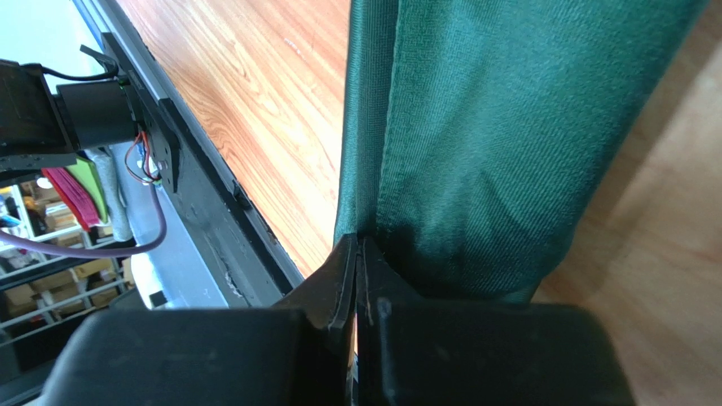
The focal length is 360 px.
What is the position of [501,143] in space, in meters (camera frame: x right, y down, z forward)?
(0.037, -0.015, 0.093)

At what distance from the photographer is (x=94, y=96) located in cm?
34.1

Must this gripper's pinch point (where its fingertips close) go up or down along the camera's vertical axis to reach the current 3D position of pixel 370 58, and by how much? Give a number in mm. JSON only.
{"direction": "up", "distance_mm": 63}

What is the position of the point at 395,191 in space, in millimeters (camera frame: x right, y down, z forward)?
(14, -4, 129)

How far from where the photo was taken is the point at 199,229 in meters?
0.355

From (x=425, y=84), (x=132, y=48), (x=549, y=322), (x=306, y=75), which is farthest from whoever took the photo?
(x=132, y=48)

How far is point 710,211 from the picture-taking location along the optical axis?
0.229 feet

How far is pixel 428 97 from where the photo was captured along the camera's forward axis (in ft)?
0.361

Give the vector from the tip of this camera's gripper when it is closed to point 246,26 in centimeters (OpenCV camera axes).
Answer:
(-5.4, -10.5, 3.1)

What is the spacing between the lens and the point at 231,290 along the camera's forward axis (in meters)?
0.330

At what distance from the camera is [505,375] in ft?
0.099

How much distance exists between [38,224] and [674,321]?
489.3cm

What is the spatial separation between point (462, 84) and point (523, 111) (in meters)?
0.020

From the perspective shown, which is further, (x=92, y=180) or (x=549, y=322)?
(x=92, y=180)

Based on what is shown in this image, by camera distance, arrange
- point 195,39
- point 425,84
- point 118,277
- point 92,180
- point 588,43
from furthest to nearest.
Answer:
1. point 118,277
2. point 92,180
3. point 195,39
4. point 425,84
5. point 588,43

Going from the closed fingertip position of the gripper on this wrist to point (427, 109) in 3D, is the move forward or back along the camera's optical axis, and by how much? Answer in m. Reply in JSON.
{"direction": "back", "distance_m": 0.038}

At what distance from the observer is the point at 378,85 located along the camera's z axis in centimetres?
11.9

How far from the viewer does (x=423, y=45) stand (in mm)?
106

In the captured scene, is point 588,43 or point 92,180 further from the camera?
point 92,180

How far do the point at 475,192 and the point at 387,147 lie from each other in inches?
1.43

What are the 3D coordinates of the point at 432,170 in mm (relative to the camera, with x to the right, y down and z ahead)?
(24, -10, 114)

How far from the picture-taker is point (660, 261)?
7.8cm

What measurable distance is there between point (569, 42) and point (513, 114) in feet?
0.062

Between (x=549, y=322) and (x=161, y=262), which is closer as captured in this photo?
(x=549, y=322)

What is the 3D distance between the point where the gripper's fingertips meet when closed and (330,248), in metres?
0.038
